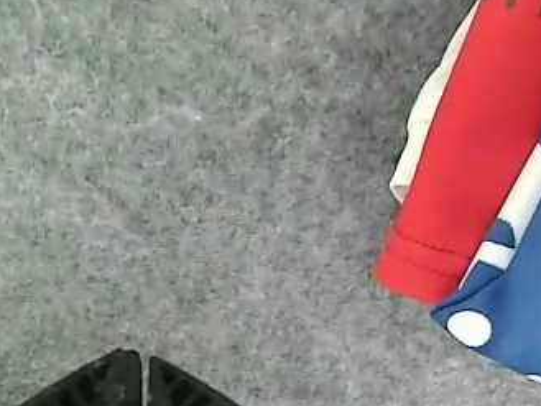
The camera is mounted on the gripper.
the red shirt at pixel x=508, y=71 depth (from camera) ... 19.1 centimeters.
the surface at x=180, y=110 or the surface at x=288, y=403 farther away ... The surface at x=288, y=403.
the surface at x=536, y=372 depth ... 19.1 centimeters.
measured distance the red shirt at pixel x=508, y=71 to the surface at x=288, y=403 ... 12.8 centimeters.
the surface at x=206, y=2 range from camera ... 20.9 centimeters.
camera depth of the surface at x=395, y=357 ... 25.2 centimeters.
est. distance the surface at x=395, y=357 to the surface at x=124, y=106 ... 12.3 centimeters.
